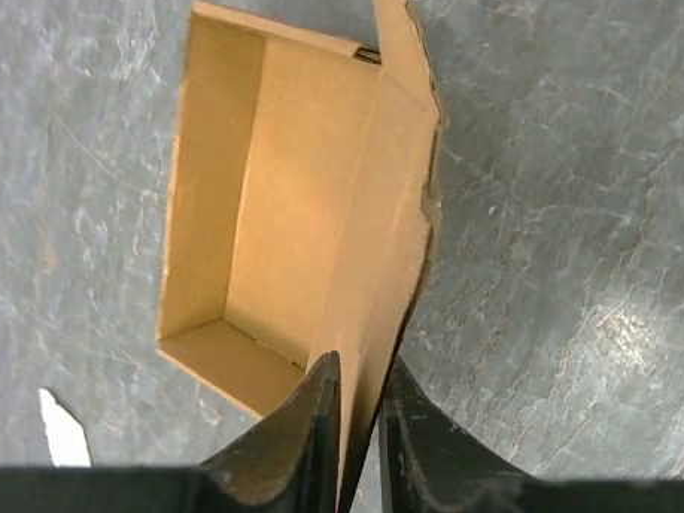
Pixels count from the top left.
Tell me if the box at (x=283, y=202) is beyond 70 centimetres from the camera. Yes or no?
No.

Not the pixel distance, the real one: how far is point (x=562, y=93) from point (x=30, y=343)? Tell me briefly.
approx 46.8 centimetres

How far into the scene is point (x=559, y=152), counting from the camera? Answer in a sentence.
I'd say 24.2 centimetres.

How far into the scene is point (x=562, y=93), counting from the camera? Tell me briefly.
23.9 centimetres, roughly.

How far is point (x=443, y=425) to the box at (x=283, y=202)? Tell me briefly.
approx 23.6 centimetres

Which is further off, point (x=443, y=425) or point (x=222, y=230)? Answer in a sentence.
Point (x=222, y=230) is farther.

